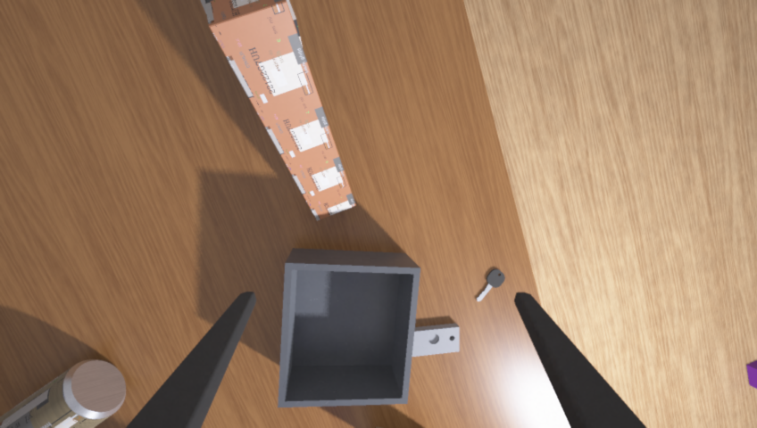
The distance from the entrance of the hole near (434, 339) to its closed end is 0.004 m.
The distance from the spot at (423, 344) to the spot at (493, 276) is 0.129 m.
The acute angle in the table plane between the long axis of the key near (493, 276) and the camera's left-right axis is 50°.
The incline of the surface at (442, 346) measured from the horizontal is 1°.
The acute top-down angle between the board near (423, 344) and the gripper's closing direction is 1°.
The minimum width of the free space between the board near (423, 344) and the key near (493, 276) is 0.041 m.
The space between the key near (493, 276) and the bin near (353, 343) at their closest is 0.103 m.
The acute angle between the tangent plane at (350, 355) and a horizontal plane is 0°.
